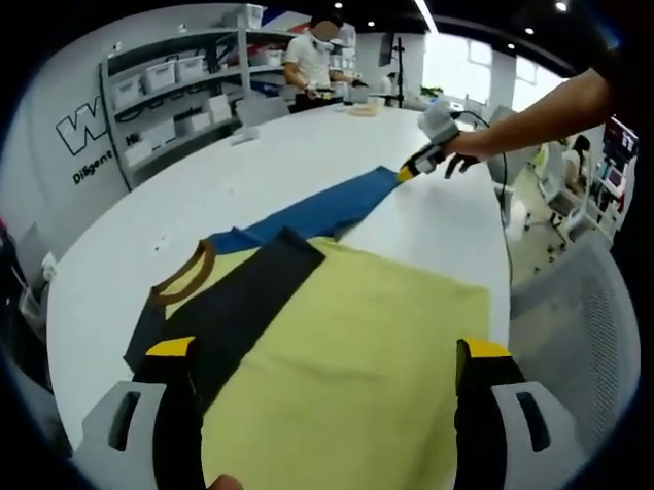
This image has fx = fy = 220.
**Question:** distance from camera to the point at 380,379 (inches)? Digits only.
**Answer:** 7.2

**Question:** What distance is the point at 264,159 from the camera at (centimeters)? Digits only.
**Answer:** 62.9

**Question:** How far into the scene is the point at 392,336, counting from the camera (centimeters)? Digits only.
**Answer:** 21.6

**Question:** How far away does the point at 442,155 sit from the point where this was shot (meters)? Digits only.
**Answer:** 0.369

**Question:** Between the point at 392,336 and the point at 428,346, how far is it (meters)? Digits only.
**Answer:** 0.043

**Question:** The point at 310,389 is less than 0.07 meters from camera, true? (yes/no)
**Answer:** no

